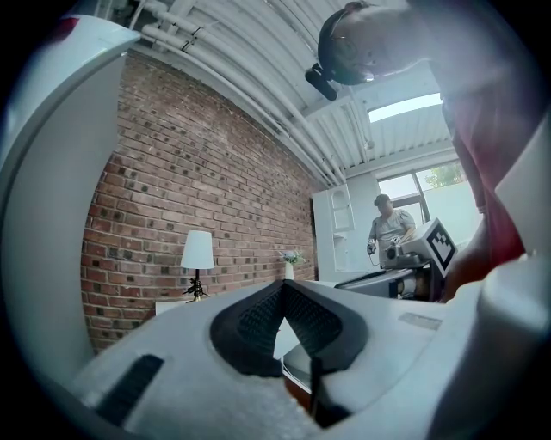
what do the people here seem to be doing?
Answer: working with hand-held grippers
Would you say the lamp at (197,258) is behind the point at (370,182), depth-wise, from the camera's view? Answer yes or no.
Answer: No
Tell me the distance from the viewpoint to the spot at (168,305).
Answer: 46 cm
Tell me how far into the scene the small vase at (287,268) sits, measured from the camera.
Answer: 110 cm
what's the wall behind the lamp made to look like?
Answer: reddish brick
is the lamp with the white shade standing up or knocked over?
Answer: it's standing upright.
